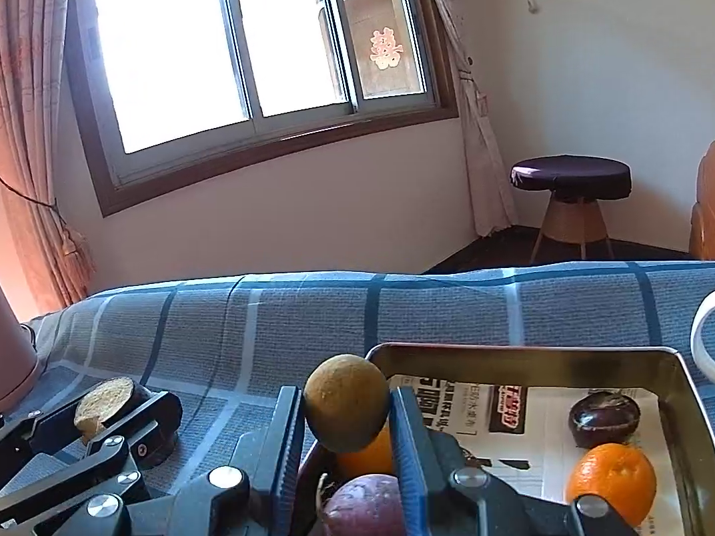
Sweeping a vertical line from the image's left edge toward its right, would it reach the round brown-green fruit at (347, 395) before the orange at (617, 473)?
yes

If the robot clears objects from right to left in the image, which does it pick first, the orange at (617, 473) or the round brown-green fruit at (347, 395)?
the orange

